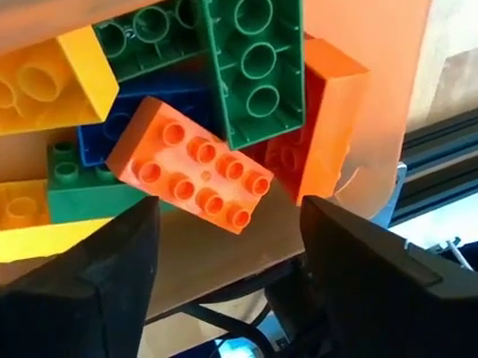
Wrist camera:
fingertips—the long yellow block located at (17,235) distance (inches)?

About 3.8 inches

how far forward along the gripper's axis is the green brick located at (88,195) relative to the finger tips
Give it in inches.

About 1.5 inches

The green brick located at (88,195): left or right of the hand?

Left

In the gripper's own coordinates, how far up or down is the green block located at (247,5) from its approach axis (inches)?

2.4 inches up

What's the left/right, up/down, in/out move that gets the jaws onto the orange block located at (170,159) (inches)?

0.8 inches to the left, 0.3 inches up, 1.3 inches forward

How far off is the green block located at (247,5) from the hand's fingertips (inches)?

About 2.7 inches

